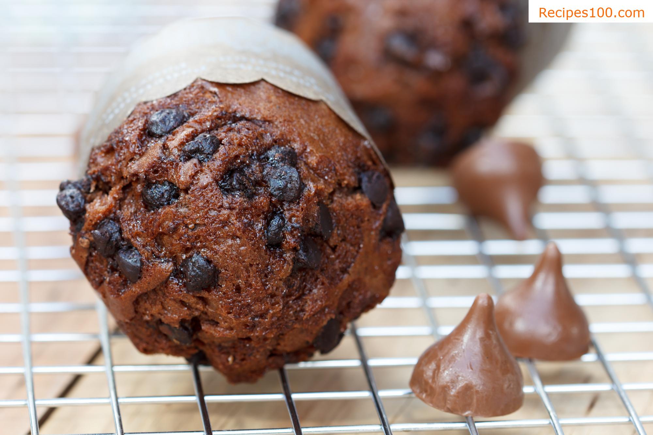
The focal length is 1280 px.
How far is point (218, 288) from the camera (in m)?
0.257
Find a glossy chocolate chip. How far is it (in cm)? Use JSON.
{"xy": [198, 273], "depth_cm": 25.4}
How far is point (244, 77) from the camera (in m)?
0.273
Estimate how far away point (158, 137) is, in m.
0.263
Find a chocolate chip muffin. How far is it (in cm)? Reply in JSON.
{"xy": [234, 226], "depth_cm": 25.4}
